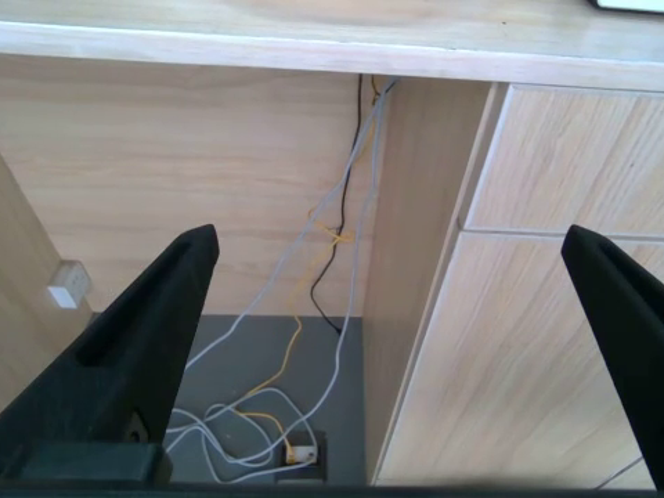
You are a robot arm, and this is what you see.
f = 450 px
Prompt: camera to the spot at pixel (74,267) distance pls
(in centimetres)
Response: 114.0 cm

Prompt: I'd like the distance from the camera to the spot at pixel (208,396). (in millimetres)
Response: 1123 mm

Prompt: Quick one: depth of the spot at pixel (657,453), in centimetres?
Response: 8.6 cm

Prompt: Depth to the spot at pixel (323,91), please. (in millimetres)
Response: 804 mm

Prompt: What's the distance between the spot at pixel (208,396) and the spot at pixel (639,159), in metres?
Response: 1.042 m

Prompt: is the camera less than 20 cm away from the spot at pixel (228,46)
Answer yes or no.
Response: No

